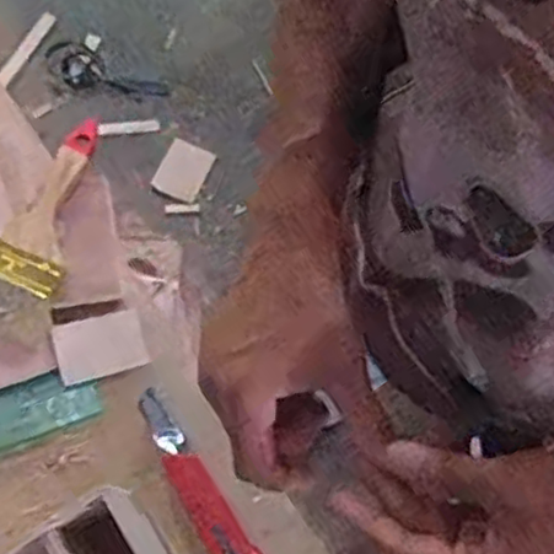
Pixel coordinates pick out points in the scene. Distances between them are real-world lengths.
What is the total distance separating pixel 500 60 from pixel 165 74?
4.725 ft

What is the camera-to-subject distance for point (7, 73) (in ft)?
5.42

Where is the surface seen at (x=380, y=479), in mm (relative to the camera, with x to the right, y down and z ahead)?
(51, 100, 390)

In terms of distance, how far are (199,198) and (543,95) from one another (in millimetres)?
1313

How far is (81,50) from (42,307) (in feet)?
3.79

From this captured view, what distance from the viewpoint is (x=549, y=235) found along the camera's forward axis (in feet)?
1.05

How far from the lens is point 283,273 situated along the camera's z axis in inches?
15.80

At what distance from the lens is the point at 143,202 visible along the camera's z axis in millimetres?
1535

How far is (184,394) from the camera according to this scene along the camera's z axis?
621 mm

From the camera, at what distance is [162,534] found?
0.60m

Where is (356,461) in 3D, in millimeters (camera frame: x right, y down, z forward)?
(40, 92, 395)

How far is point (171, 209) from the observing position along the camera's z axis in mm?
1537

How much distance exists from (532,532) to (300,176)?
0.661ft

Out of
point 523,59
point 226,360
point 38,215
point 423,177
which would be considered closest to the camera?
point 523,59

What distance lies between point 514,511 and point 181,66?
1.41 metres

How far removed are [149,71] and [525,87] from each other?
4.783 feet

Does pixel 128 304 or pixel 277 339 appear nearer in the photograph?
pixel 277 339

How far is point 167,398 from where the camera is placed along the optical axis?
0.62 meters

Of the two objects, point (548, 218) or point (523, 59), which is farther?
point (548, 218)

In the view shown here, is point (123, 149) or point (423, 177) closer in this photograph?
point (423, 177)

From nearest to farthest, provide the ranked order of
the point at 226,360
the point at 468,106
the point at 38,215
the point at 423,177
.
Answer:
the point at 468,106, the point at 423,177, the point at 226,360, the point at 38,215

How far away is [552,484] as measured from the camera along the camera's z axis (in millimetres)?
361

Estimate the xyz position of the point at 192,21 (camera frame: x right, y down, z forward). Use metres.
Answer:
(-0.175, -0.530, 1.682)
